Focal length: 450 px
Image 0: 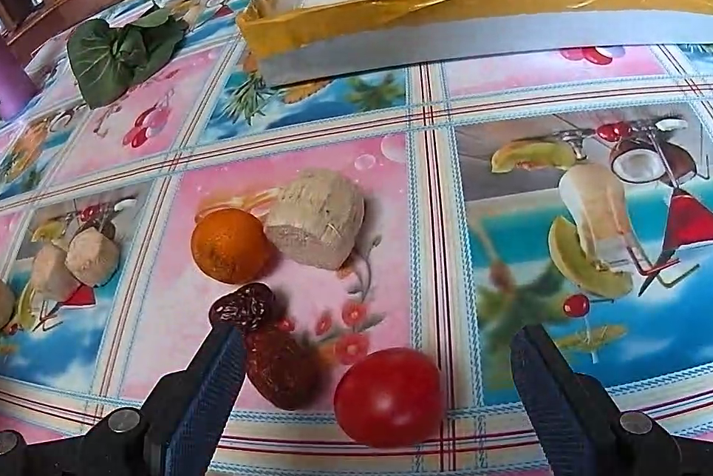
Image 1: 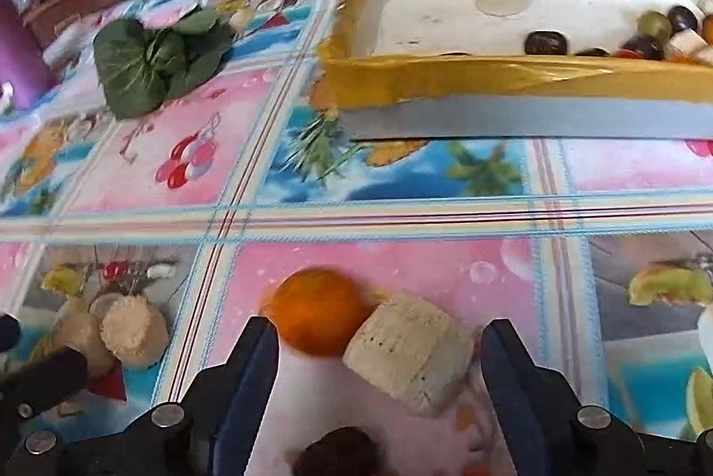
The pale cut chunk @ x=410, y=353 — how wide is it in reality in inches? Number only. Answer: 1.4
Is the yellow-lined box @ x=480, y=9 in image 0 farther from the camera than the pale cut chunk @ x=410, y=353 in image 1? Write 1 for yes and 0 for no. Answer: 1
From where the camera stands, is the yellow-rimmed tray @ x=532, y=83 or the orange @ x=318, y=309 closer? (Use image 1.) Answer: orange
